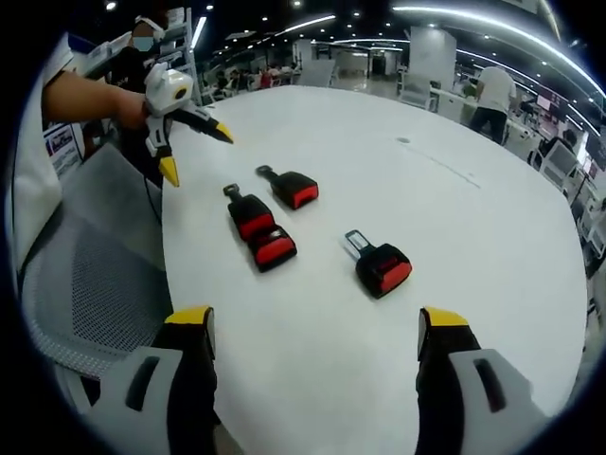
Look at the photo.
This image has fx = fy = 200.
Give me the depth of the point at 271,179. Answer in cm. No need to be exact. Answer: about 34 centimeters
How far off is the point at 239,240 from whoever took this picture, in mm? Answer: about 279 millimeters
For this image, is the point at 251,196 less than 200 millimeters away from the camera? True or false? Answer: false
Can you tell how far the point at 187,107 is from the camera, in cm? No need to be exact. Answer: about 26 centimeters
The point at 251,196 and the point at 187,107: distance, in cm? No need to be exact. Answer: about 21 centimeters
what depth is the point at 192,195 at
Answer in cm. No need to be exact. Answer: about 37 centimeters
